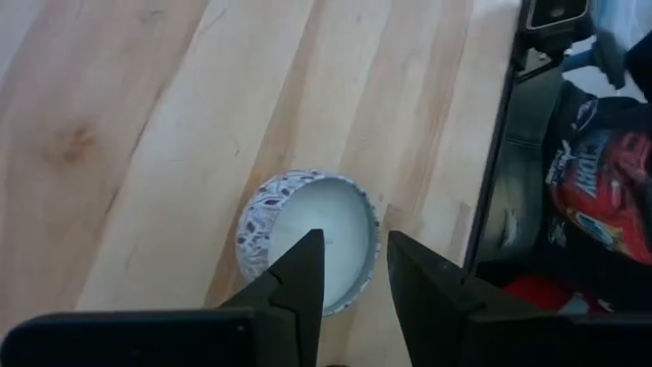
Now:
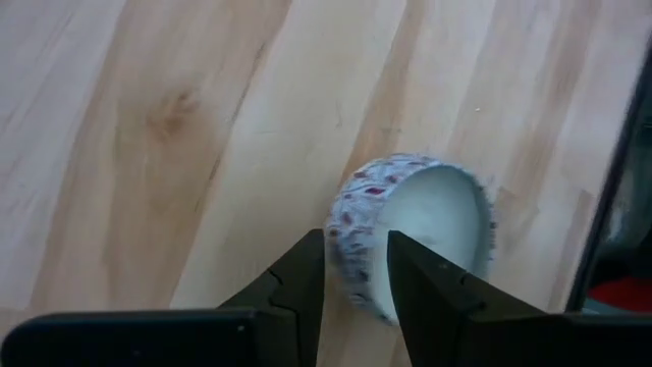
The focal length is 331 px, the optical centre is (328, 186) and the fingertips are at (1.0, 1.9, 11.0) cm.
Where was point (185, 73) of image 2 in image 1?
[82, 112]
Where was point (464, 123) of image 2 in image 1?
[351, 150]
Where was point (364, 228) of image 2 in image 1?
[262, 234]
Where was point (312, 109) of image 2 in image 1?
[211, 139]
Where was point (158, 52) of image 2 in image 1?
[53, 94]
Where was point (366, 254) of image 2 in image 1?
[265, 255]
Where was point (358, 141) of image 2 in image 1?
[256, 165]
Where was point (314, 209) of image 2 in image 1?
[217, 221]
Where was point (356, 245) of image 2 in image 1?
[257, 248]
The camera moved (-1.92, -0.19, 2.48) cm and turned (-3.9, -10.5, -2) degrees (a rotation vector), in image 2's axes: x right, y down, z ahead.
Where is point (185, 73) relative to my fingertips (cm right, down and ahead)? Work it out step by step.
Same point in image 1: (82, 112)
Lens distortion: small, but there's too little parallax to triangulate reliably
Estimated depth ≈ 11.4 cm
Right of the camera = (x − centre x) × depth / focal length = (185 − 328) × 11.4 / 331 = -4.9 cm
Down from the camera = (y − centre y) × depth / focal length = (73 − 186) × 11.4 / 331 = -3.9 cm
From the fingertips = (right, down, depth) − fingertips = (-4.9, -3.9, 11.4) − (1.0, 1.9, 11.0) = (-5.9, -5.8, 0.4) cm
Between the fingers? no
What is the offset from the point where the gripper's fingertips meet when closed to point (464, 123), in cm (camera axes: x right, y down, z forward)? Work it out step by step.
Same point in image 1: (351, 150)
Lens distortion: small
Without the rotation = (351, 150) rotated by (3.9, 10.5, 2) degrees = (416, 127)
Disparity in x = 416 − 464 = -48 px
Pixels from centre = 416 − 328 = 88 px
Depth = (focal length × move right − pixels from centre × move ahead) / disparity = (331 × (-1.92) − 88 × 2.48) / (-48) = (-635.52 − 218.24) / (-48) = -853.76 / (-48) = 17.8 cm
Right of the camera = (x − centre x) × depth / focal length = (464 − 328) × 17.8 / 331 = 7.3 cm
Down from the camera = (y − centre y) × depth / focal length = (123 − 186) × 17.8 / 331 = -3.4 cm
From the fingertips = (right, down, depth) − fingertips = (7.3, -3.4, 17.8) − (1.0, 1.9, 11.0) = (6.3, -5.3, 6.8) cm
Between the fingers? no
